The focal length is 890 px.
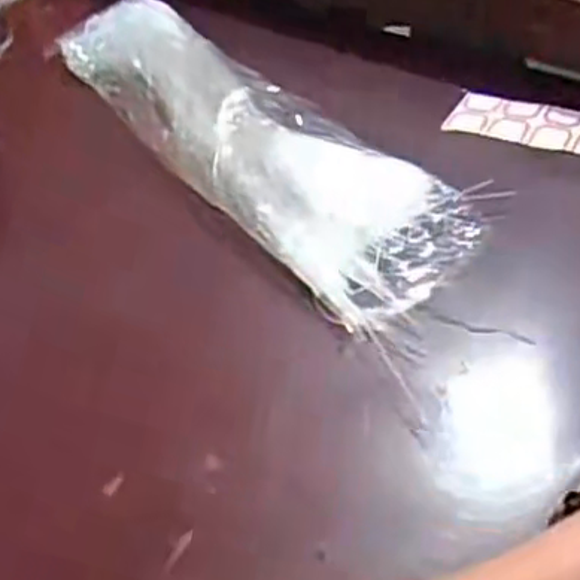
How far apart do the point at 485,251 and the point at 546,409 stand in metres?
0.128

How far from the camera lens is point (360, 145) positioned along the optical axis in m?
0.674

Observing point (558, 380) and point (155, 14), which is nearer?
point (558, 380)

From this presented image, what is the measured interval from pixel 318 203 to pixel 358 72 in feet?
0.730

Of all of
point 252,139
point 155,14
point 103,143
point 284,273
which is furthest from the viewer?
point 155,14

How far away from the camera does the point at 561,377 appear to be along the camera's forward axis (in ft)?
2.074

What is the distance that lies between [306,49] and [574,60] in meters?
0.252

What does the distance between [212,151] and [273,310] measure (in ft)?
0.500

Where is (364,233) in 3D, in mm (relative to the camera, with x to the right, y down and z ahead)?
(49, -38, 585)

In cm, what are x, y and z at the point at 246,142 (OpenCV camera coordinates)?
(-3.3, -11.4, 67.9)

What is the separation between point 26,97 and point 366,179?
1.107 ft

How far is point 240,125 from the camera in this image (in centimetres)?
68.5

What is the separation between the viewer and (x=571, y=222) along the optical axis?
62.0 centimetres

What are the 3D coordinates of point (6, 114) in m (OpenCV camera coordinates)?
(-0.251, -0.156, 0.777)

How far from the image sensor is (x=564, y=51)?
0.820 meters

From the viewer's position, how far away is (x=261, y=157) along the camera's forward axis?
2.196 ft

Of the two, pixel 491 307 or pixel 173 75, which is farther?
pixel 173 75

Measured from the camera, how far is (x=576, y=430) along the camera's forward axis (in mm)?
651

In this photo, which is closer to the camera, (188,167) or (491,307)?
(491,307)

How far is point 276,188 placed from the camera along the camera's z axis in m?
0.647

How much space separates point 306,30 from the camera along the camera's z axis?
0.992m

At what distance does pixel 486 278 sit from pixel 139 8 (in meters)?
0.441

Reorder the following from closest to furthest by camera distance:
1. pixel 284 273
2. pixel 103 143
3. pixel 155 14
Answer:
1. pixel 284 273
2. pixel 103 143
3. pixel 155 14
